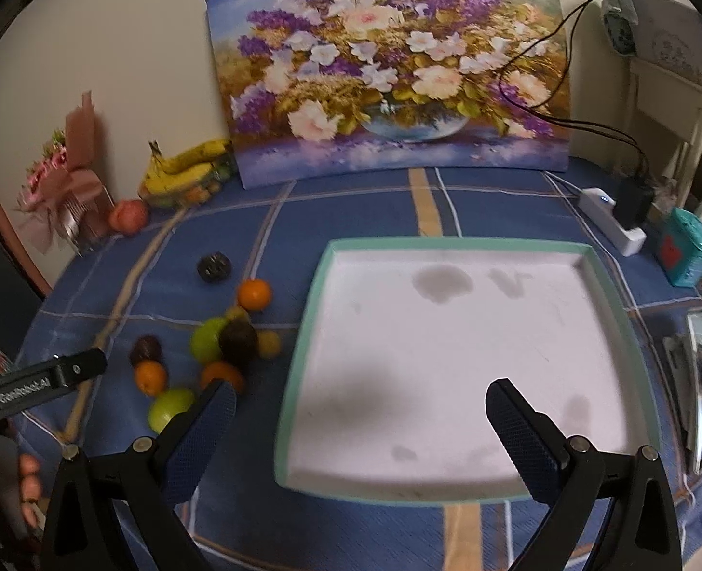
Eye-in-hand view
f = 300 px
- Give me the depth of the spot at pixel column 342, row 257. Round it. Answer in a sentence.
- The camera is separated from the spot at pixel column 342, row 257 by 12 inches.
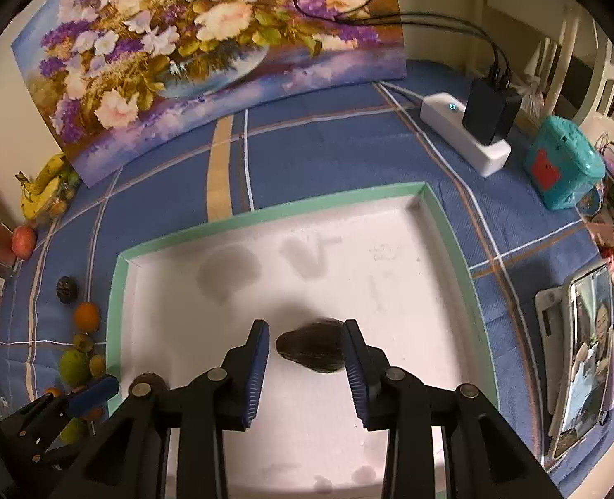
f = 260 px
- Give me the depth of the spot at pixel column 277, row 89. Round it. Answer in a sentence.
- The camera is separated from the spot at pixel column 277, row 89 by 12 inches.
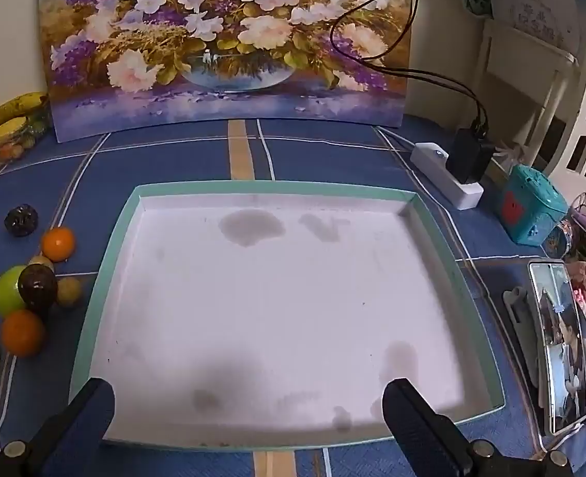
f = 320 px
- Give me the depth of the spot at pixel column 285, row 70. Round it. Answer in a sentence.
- The camera is separated from the spot at pixel column 285, row 70 by 17 inches.
